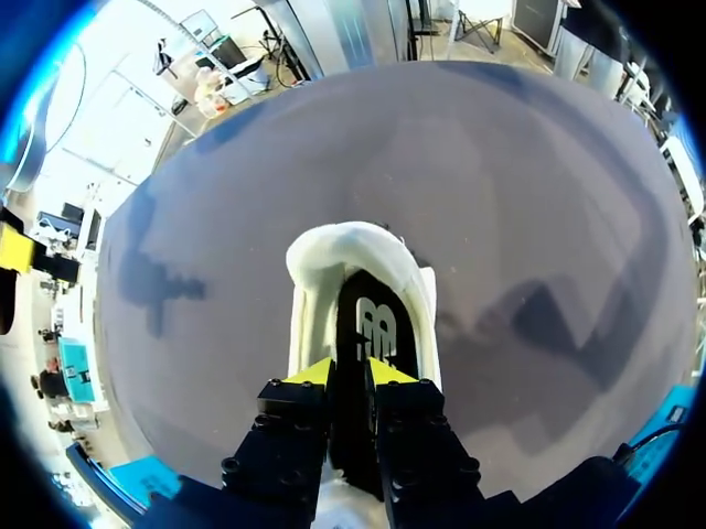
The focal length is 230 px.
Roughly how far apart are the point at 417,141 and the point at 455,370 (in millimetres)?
222

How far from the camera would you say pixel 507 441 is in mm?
138

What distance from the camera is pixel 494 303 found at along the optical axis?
16.8cm

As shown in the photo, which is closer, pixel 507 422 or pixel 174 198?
pixel 507 422

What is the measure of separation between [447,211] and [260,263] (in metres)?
0.186

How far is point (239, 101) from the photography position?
1469 millimetres

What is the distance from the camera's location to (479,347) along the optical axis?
0.542ft

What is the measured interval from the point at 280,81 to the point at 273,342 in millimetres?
1973

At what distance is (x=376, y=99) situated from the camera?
0.762ft

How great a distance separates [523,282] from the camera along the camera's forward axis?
16.4cm

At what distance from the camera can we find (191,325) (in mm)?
237

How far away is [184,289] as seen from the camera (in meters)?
0.250

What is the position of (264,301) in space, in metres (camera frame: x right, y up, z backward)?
(-0.086, -0.031, -0.217)

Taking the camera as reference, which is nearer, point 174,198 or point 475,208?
point 475,208

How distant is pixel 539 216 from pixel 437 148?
4.92 inches

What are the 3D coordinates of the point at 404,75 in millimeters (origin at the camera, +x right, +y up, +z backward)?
(73, 269, -233)

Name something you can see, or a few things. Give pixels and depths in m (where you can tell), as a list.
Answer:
- white sneaker (331, 248)
- black insole (377, 324): 0.136 m
- desk (530, 200): 0.172 m

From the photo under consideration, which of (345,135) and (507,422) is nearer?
(507,422)
